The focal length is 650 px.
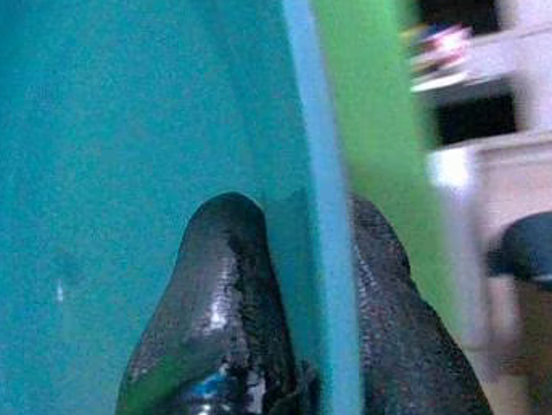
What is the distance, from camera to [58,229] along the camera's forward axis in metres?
0.172

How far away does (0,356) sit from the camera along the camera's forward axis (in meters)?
0.195

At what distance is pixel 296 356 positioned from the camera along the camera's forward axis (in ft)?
0.221

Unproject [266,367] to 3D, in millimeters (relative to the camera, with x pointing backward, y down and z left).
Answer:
(-63, 15, 1)

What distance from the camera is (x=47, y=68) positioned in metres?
0.162

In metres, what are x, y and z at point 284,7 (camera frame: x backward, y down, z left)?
(-0.060, -0.019, -0.001)

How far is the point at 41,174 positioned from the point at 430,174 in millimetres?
228

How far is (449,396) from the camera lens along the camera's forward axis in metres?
0.064

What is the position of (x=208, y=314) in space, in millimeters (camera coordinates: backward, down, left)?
(-66, 11, 7)

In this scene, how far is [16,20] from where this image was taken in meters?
0.163

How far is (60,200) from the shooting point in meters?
0.169

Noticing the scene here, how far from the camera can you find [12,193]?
19.0 cm

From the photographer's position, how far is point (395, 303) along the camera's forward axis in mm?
70
